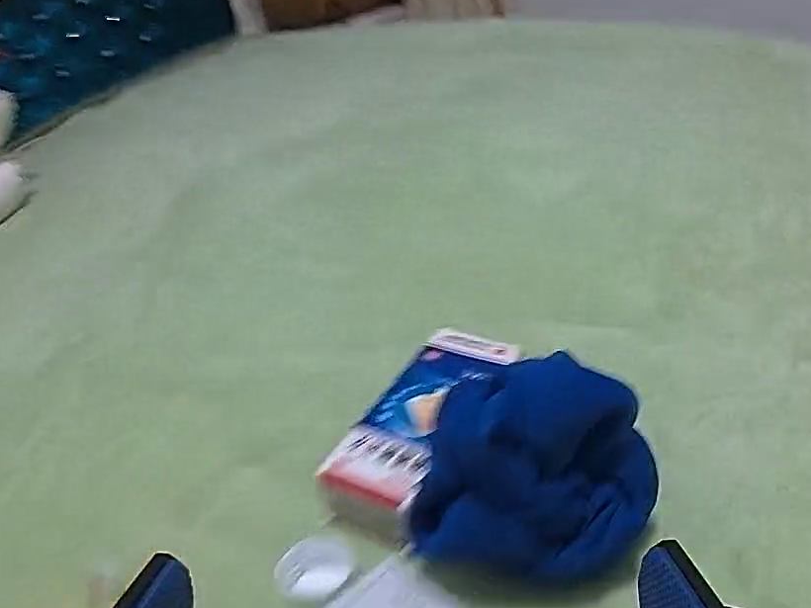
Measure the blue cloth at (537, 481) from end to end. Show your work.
True span ≈ 7.8 cm
Edge pixels: (516, 577), (566, 352)
Apparent span = √((566 - 516)² + (577 - 352)²) = 230 px
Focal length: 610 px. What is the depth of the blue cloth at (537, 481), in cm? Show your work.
Depth = focal length × true span / apparent span = 610 × 7.8 / 230 = 20.7 cm
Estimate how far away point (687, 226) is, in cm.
38.3
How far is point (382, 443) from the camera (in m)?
0.233
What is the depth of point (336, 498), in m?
0.236
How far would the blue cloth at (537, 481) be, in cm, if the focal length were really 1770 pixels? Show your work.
Depth = focal length × true span / apparent span = 1770 × 7.8 / 230 = 60.0 cm
